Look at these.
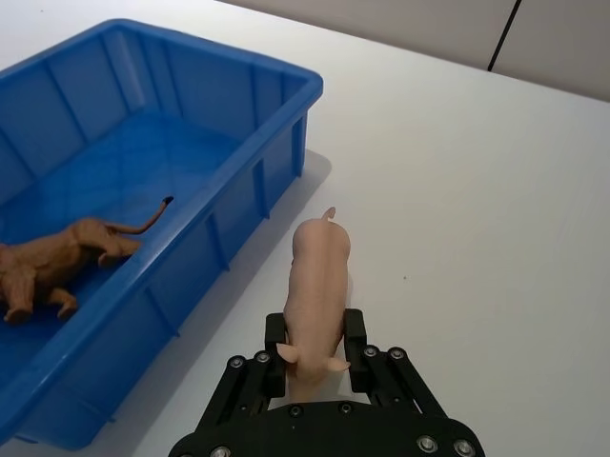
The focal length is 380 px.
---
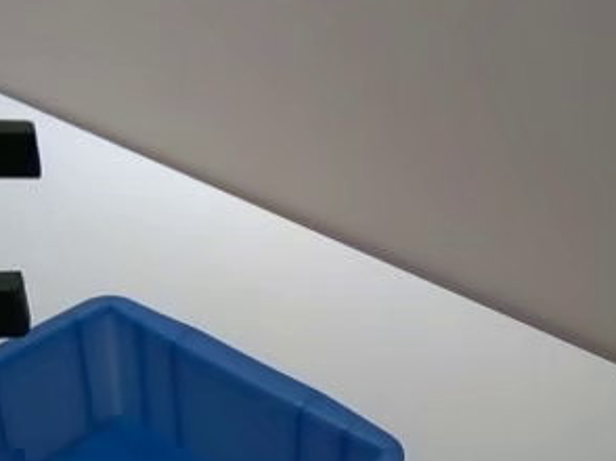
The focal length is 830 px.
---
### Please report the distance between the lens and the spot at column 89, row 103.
The z-distance from the camera to the spot at column 89, row 103 is 76.7 centimeters.

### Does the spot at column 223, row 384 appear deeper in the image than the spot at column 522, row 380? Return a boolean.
false

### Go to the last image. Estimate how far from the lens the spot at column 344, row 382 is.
The depth of the spot at column 344, row 382 is 48.1 centimeters.

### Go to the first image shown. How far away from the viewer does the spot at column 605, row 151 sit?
The spot at column 605, row 151 lies at roughly 31.4 centimeters from the camera.

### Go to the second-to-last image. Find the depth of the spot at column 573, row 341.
Looking through the camera, the spot at column 573, row 341 is about 20.8 centimeters away.

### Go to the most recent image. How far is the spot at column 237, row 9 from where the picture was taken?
The camera's distance to the spot at column 237, row 9 comes out to 62.3 centimeters.

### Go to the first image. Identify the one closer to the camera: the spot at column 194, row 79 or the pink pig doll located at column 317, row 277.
Of the pink pig doll located at column 317, row 277 and the spot at column 194, row 79, the one nearer the lens is the pink pig doll located at column 317, row 277.

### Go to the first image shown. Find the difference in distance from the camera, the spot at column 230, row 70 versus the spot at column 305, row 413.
Behind the spot at column 305, row 413, at a greater camera distance, sits the spot at column 230, row 70, by 15.0 centimeters.

